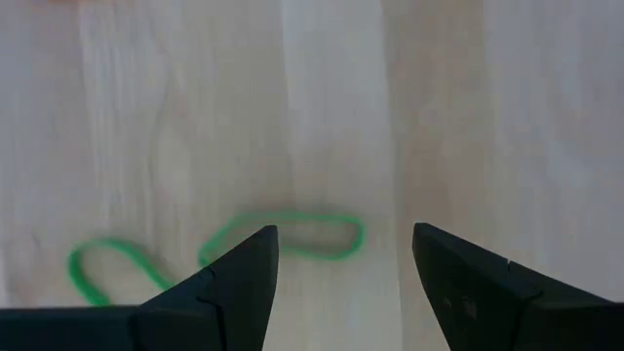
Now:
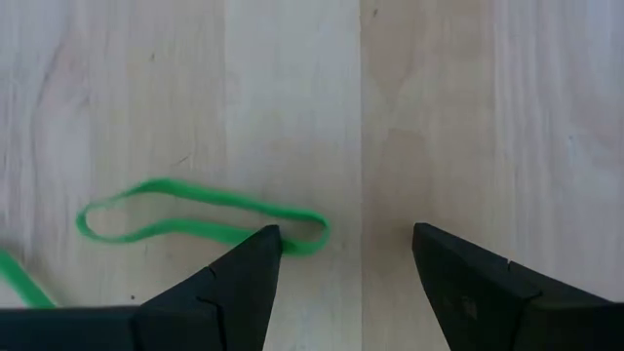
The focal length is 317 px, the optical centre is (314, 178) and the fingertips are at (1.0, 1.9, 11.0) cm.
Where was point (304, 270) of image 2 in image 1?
[343, 272]
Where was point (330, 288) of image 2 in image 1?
[366, 289]
